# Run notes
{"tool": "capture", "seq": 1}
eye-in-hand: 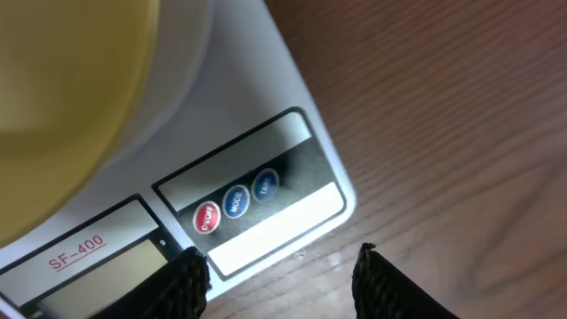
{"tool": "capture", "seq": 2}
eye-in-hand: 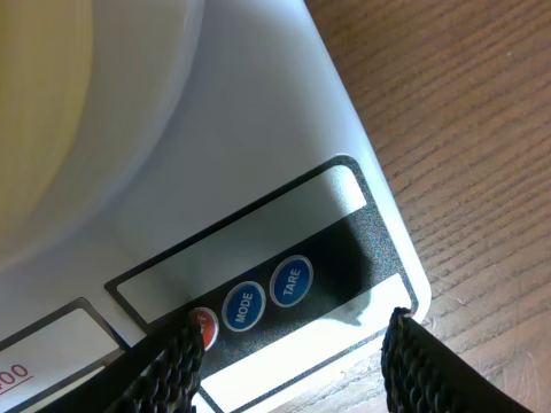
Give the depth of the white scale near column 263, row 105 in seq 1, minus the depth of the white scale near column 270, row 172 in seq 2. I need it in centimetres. 3.1
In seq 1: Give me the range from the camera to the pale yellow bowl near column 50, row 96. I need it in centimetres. 8.9
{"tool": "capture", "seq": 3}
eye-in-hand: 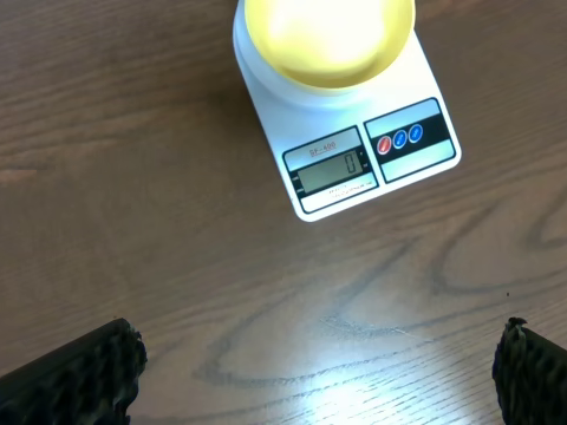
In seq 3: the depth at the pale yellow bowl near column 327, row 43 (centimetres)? 30.3
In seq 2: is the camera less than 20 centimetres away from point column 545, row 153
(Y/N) Y
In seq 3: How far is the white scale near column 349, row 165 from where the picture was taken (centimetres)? 31.7
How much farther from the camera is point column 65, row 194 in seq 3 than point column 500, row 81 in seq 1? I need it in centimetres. 19.0
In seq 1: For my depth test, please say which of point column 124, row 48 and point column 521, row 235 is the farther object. point column 521, row 235
